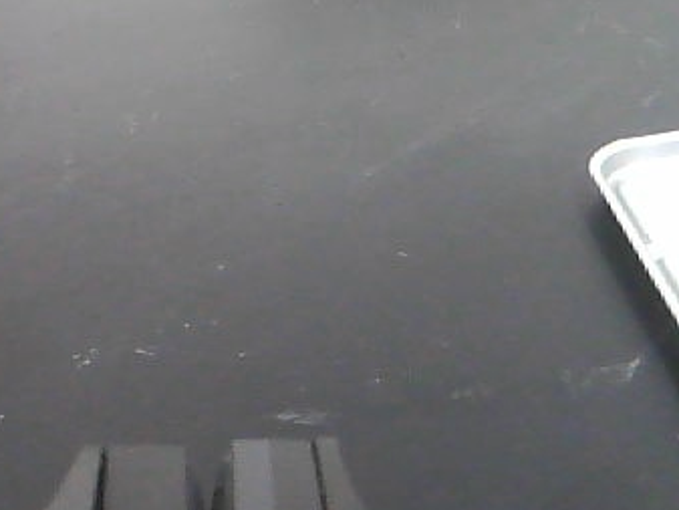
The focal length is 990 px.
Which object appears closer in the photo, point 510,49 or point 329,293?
point 329,293

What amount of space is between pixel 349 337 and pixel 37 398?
0.341 ft

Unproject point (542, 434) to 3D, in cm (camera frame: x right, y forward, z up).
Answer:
(5.6, 28.5, -5.0)

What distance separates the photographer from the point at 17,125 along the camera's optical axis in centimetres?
46.4

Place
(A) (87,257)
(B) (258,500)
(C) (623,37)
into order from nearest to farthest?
(B) (258,500), (A) (87,257), (C) (623,37)

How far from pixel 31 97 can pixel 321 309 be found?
0.761 ft

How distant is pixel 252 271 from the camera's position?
0.355 m

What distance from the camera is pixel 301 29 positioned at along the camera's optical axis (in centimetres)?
50.5

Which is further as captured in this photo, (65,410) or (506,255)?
(506,255)

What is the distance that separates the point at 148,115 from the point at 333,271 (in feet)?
0.500

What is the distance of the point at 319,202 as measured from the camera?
0.384m

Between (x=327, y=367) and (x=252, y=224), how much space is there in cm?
8.5

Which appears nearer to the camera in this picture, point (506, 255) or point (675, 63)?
point (506, 255)

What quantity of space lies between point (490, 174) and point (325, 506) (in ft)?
0.974

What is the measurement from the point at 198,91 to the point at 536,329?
0.720 feet

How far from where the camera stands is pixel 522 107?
1.375ft

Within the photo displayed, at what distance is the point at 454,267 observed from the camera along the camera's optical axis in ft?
1.131

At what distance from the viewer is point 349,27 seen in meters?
0.500

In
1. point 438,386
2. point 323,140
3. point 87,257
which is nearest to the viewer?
point 438,386

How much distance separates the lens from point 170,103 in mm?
461

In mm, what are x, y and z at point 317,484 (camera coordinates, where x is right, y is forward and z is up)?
(-2, 102, -24)

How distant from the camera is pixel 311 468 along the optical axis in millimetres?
105

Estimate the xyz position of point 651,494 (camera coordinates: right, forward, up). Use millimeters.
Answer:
(79, 267, -61)
